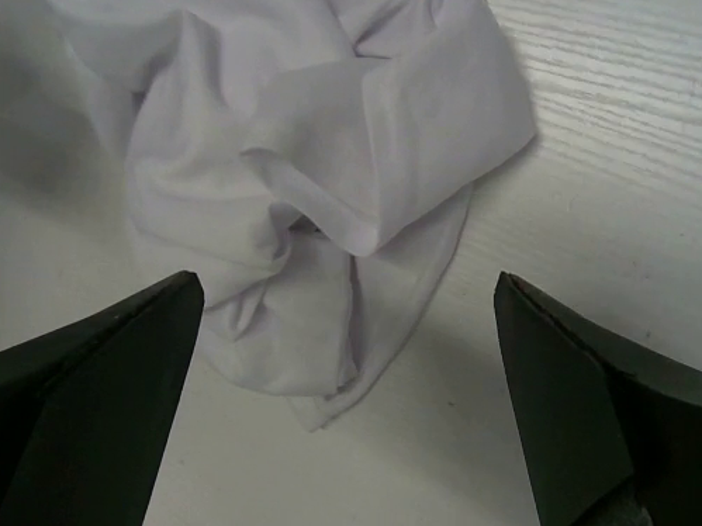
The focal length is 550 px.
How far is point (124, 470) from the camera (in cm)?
10.4
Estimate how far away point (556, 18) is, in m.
0.225
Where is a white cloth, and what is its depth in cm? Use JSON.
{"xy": [303, 76], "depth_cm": 20.2}
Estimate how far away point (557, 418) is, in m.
0.103
